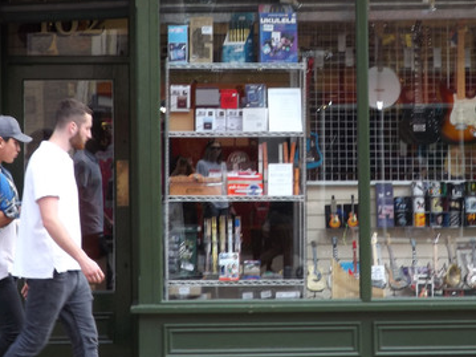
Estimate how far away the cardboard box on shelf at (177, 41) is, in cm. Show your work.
Edge pixels: (177, 24), (178, 63)
Physical size ≈ 27.3 cm
Apparent size = √((178 − 177)² + (63 − 24)²) = 39 px
Focal length ≈ 1200 px
Distance = focal length × physical size / apparent size = 1200 × 27.3 / 39 = 840.0 cm
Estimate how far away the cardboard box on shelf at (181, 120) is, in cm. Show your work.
Edge pixels: (167, 121), (194, 121)
Physical size ≈ 18.6 cm
Apparent size = 194 − 167 = 27 px
Distance = focal length × physical size / apparent size = 1200 × 18.6 / 27 = 826.7 cm
